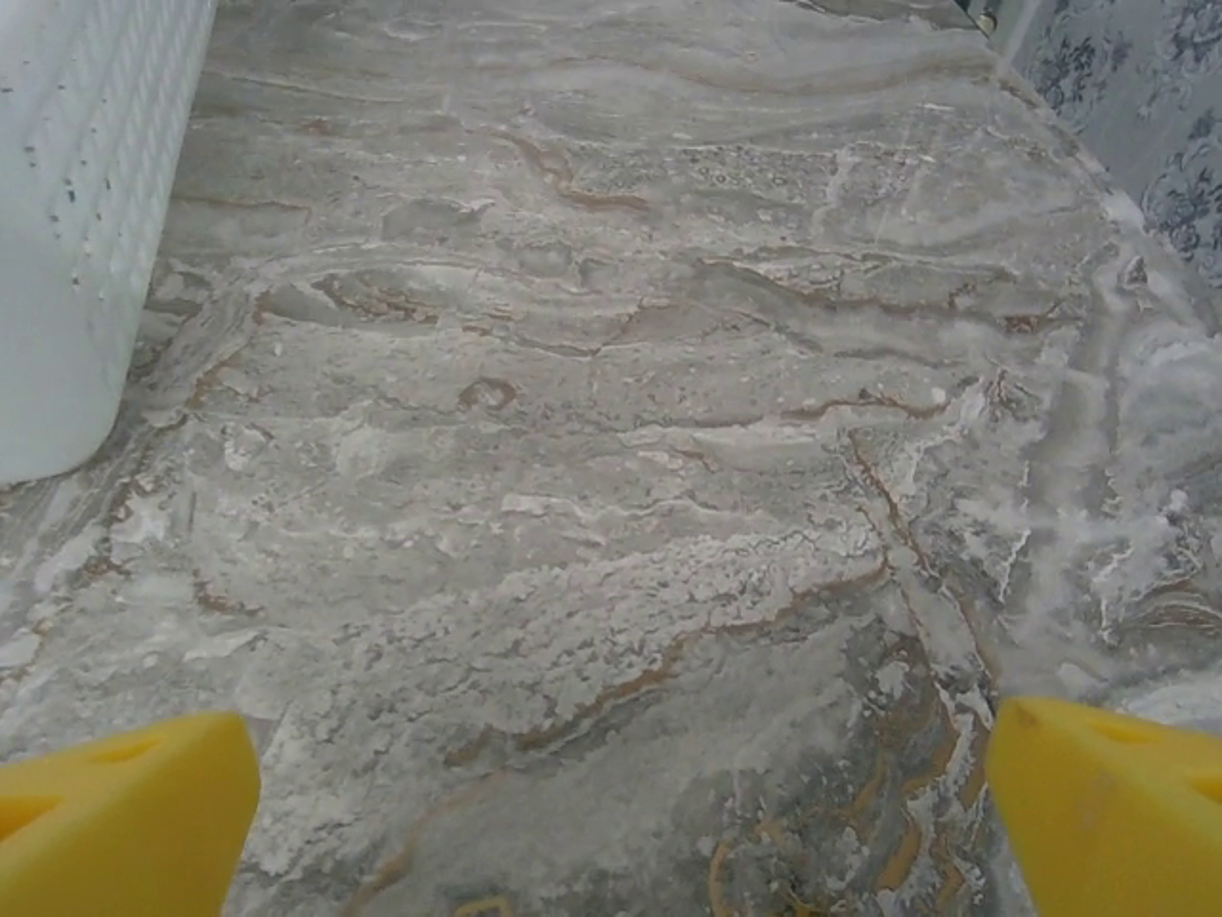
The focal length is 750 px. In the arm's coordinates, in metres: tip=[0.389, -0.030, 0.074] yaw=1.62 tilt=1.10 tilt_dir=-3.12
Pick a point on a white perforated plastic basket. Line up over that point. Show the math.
White perforated plastic basket: pixel (100, 75)
Going straight down, the gripper lands at: (609, 838)
Error right in the image ≈ -0.113 m
Error up in the image ≈ 0.140 m
Image right, in the arm's axes = (cos(yaw), sin(yaw)) = (cos(1.62), sin(1.62)) = (-0.049, 0.999)
Image up, in the arm's axes = (-sin(yaw), cos(yaw)) = (-0.999, -0.049)
Move = error right * image right + error up * image up = -0.113 * (-0.049, 0.999) + 0.140 * (-0.999, -0.049) = (-0.134, -0.120) m
New position = tip + move = (0.389, -0.030) + (-0.134, -0.120) = (0.255, -0.150) m
Distance to move = sqrt((-0.134)^2 + (-0.120)^2) = 0.180 m
Already lined up (within 0.02 m)? 0.180 >= 0.02, so no
